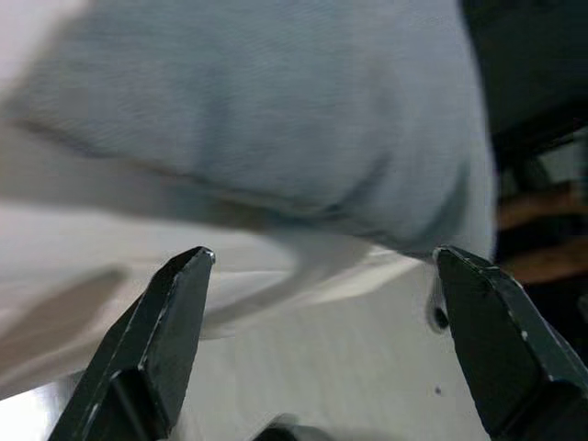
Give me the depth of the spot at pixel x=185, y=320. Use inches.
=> Approximately 3.4 inches.
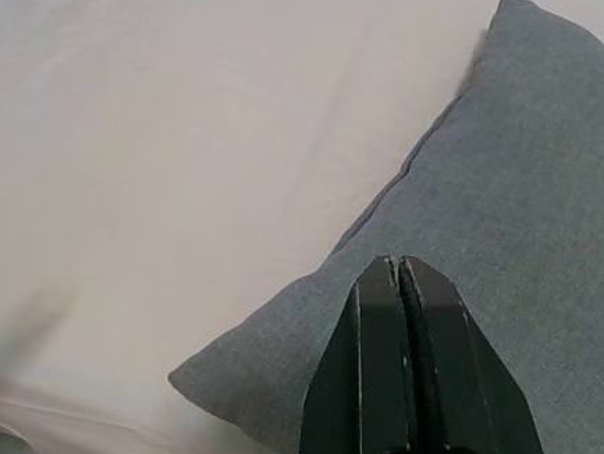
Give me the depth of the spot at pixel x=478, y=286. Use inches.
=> Approximately 10.8 inches.
